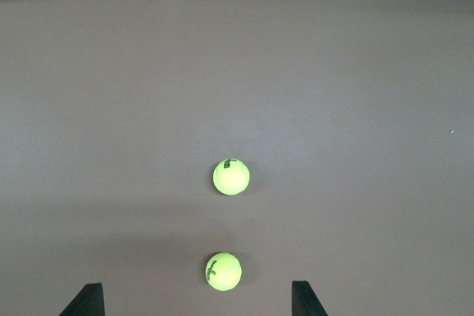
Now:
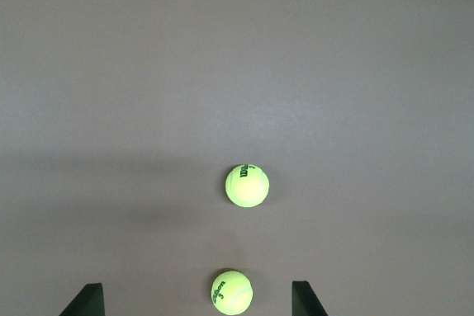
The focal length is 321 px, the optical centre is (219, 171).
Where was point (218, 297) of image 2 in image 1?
[211, 274]
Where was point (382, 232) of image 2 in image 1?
[353, 214]
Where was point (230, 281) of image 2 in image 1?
[221, 260]
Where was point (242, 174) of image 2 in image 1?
[225, 166]
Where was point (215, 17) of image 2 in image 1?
[198, 41]
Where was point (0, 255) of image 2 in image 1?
[23, 247]
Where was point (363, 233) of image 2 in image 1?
[336, 216]
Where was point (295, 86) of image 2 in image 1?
[267, 92]
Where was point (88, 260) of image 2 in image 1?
[98, 249]
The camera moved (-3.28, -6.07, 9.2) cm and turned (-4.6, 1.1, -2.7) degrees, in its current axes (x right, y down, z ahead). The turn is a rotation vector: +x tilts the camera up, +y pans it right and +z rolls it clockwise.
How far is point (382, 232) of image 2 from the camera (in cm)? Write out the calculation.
In image 1: (353, 214)
Lens distortion: small
With the camera's turn undone = (353, 214) rotated by (4.6, -1.1, 2.7) degrees = (343, 194)
Shift in x = 343 - 382 = -39 px
Pixels from centre = 343 - 219 = 124 px
Depth = (focal length * move right - pixels from centre * move ahead) / shift = (321 * (-3.28) - 124 * 9.2) / (-39) = (-1052.88 - 1140.8) / (-39) = -2193.68 / (-39) = 56.2 cm
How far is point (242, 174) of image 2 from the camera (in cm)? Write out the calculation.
In image 1: (225, 166)
Lens distortion: small
With the camera's turn undone = (225, 166) rotated by (4.6, -1.1, 2.7) degrees = (220, 140)
Shift in y = 140 - 174 = -34 px
Pixels from centre = 140 - 171 = -31 px
Depth = (focal length * move down - pixels from centre * move ahead) / shift = (321 * (-6.07) - (-31) * 9.2) / (-34) = (-1948.47 - (-285.2)) / (-34) = -1663.27 / (-34) = 48.9 cm
